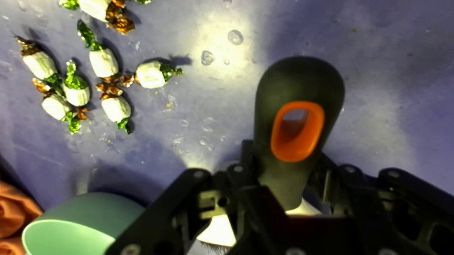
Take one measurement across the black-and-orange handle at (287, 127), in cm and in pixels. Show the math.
Physical size: about 3.6 cm
Opposite edges: (254, 113), (324, 143)
Size in pixels = sqrt((324 - 254)^2 + (143 - 113)^2) = 76 px
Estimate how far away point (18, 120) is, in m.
0.29
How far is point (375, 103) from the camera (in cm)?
20.0
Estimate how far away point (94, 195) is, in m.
0.30
